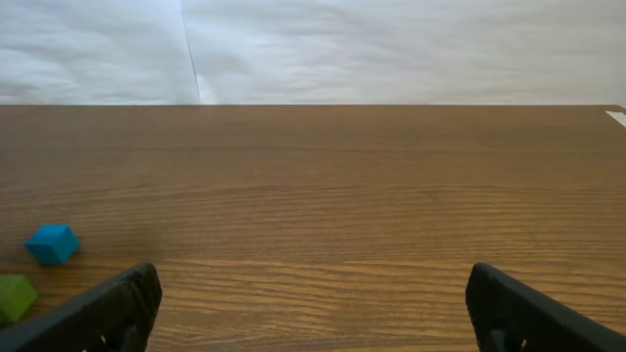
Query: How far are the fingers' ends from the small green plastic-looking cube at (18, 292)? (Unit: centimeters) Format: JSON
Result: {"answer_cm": 28.8}
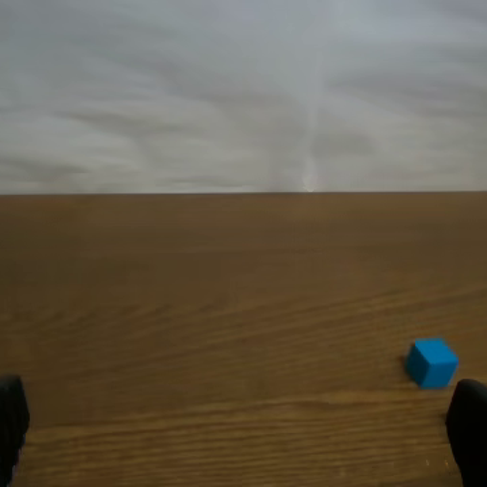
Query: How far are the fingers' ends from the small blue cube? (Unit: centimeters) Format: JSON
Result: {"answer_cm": 29.1}
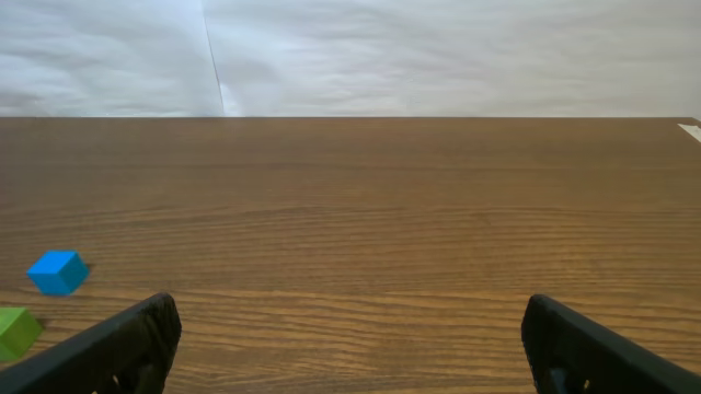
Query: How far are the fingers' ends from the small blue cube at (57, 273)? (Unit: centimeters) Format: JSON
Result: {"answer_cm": 31.1}
